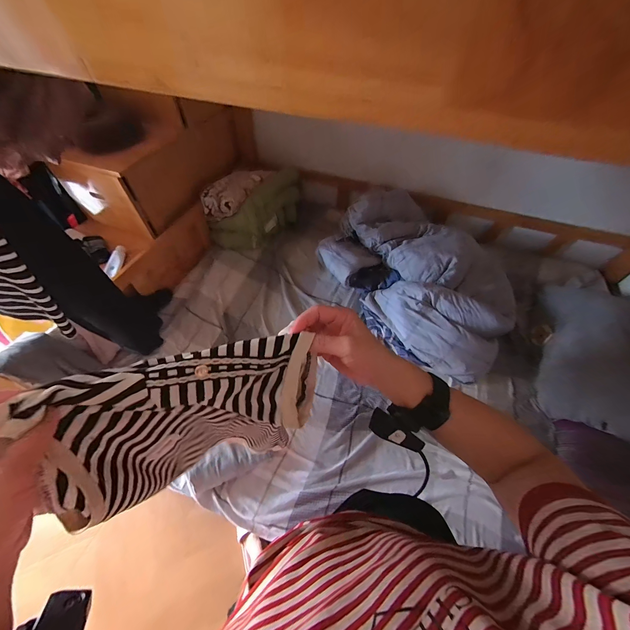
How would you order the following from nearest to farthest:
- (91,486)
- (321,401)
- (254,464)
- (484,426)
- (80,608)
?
(80,608), (91,486), (484,426), (254,464), (321,401)

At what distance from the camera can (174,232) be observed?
4.060 feet

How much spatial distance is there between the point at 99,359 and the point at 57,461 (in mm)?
933

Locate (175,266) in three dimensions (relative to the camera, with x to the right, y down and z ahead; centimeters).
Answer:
(-65.2, -22.8, 128.2)

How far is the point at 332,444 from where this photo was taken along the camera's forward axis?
2.985ft

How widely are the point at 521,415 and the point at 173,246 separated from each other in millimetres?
1572

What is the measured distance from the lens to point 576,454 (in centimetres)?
86.1

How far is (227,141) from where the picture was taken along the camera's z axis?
1300mm

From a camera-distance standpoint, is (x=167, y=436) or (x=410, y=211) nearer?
(x=167, y=436)

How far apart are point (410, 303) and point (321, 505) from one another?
751 mm

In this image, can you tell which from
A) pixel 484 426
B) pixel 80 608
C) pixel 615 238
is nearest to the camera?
pixel 80 608

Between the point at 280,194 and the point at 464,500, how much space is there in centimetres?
147.3

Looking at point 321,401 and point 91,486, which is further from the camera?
point 321,401

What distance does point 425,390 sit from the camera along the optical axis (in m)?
0.320

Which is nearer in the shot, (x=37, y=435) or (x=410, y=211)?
(x=37, y=435)

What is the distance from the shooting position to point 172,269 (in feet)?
4.157

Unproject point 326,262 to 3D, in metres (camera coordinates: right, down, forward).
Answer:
(0.054, -0.244, 1.277)

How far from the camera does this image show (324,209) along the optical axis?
1.734 meters

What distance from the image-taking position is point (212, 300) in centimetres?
125.3

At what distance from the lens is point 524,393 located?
1.029 meters

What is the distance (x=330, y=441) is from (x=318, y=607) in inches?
27.53

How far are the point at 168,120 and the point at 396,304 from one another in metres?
1.219

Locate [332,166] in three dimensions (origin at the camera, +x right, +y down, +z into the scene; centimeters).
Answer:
(13.3, -112.6, 208.1)
